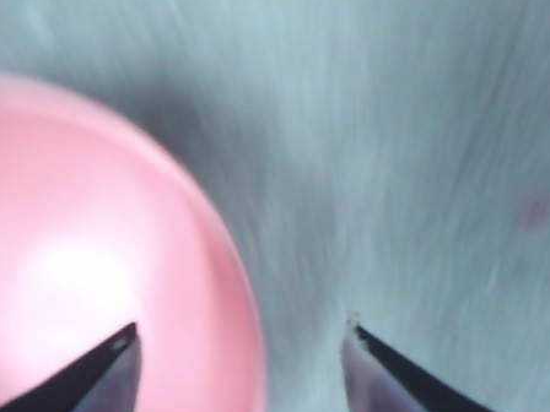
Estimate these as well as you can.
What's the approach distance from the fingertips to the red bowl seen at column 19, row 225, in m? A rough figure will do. 0.06 m
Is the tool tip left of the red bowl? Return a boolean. False
